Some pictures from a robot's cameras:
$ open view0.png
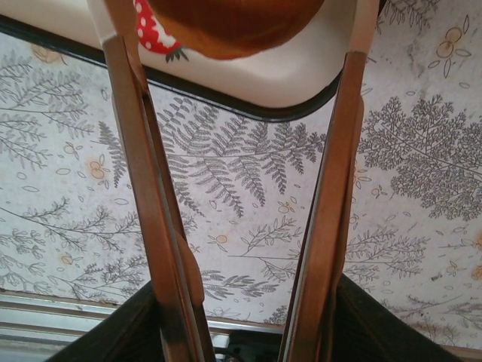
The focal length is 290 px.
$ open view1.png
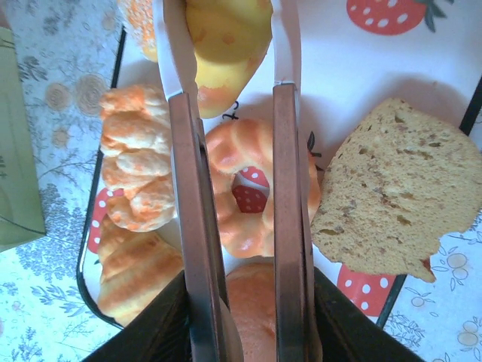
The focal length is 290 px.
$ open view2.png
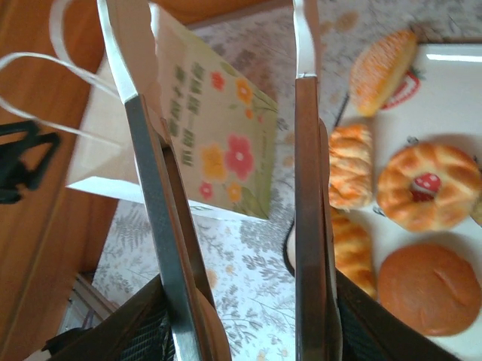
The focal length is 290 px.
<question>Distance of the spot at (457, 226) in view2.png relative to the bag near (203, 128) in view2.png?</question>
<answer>around 12.3 inches</answer>
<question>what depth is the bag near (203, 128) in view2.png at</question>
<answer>around 14.5 inches</answer>
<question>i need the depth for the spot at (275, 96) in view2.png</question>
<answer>around 20.9 inches</answer>
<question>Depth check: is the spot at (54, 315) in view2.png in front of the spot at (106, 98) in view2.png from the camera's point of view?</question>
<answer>no</answer>
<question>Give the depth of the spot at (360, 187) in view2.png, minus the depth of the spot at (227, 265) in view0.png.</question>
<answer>4.0 inches</answer>
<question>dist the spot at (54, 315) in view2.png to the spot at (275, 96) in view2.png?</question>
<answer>around 31.3 inches</answer>
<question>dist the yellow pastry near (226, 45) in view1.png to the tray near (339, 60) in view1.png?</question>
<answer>around 4.8 inches</answer>
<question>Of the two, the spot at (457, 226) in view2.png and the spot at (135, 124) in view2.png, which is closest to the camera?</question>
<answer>the spot at (135, 124) in view2.png</answer>
